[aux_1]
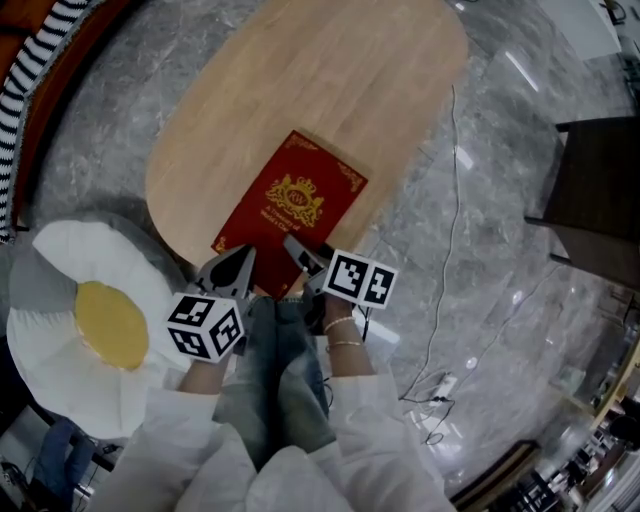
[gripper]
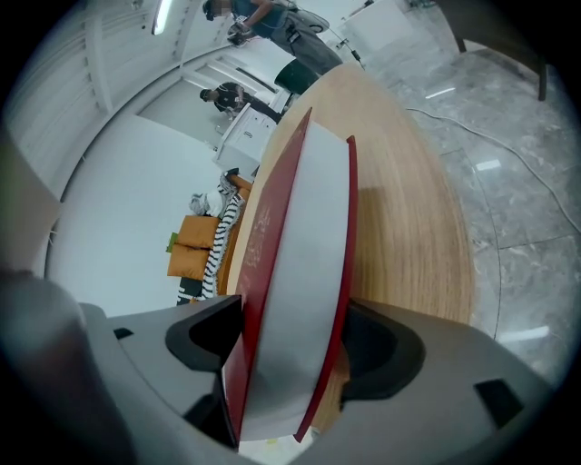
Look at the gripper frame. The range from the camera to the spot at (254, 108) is 1829 mm.
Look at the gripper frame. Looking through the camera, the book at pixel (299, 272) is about 61 mm away.
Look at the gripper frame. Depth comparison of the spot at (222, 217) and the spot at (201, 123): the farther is the spot at (201, 123).
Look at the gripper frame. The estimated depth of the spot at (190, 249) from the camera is 1333 mm.
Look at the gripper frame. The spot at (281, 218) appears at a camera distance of 65 mm.
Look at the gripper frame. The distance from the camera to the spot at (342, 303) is 64 mm.
